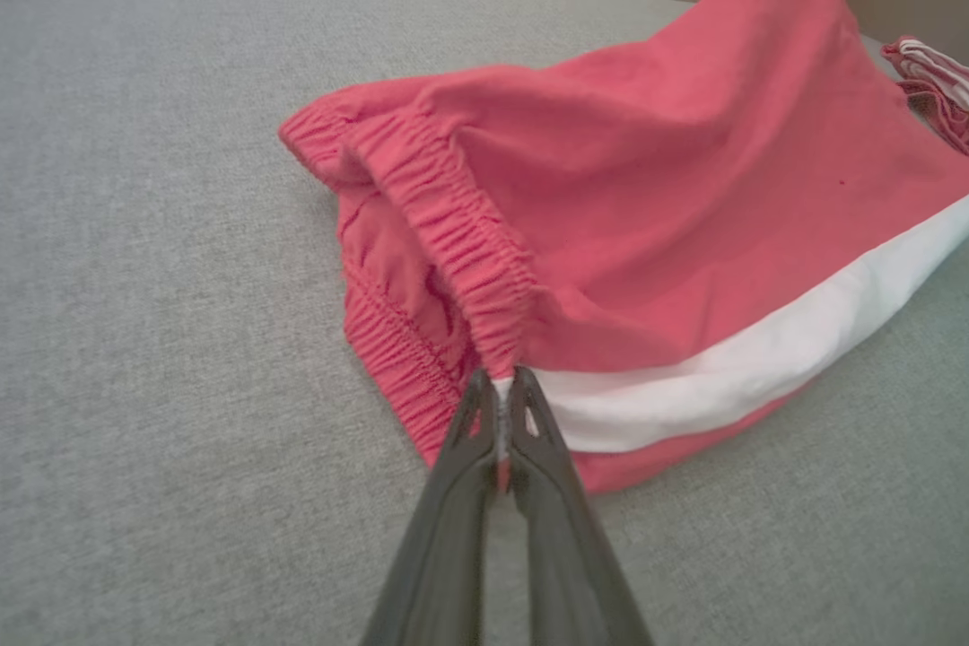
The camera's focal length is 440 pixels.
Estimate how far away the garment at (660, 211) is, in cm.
15.0
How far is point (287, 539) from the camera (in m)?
0.106
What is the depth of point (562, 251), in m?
0.131
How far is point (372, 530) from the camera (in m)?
0.111
